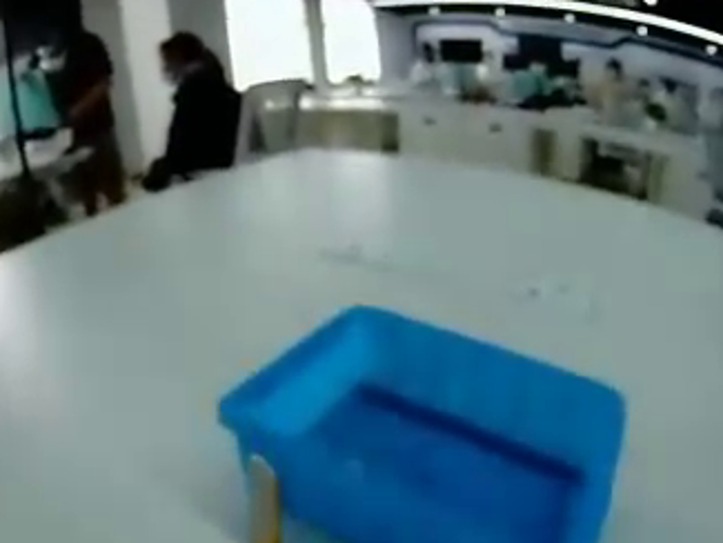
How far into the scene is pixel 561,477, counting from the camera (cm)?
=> 22.5 cm
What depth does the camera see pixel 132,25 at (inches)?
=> 128.5 in
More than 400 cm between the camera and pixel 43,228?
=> no
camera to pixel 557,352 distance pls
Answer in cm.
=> 34.4 cm
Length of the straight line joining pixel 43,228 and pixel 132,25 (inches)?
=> 94.5 in
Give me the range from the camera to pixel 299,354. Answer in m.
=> 0.250 m
